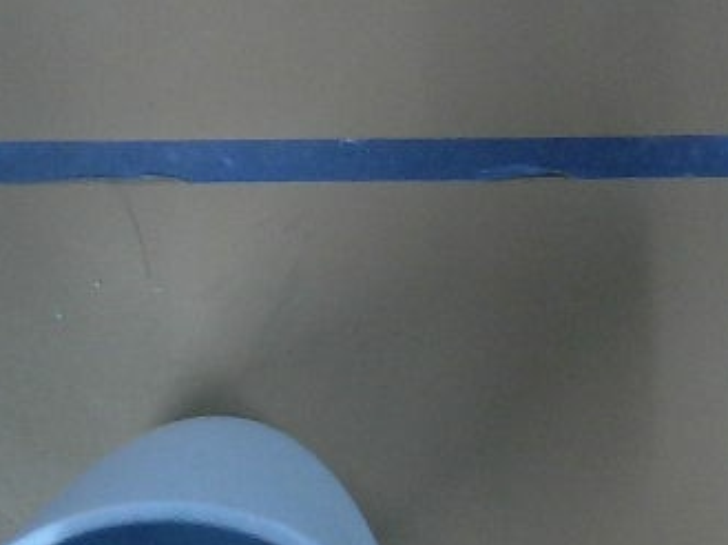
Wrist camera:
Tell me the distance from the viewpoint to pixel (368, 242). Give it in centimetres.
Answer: 24
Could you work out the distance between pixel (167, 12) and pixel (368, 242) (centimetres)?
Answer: 7
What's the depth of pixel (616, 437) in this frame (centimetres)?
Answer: 25
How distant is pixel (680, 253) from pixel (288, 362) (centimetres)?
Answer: 10
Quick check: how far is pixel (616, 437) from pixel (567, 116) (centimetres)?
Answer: 8
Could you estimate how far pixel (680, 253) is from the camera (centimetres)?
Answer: 24
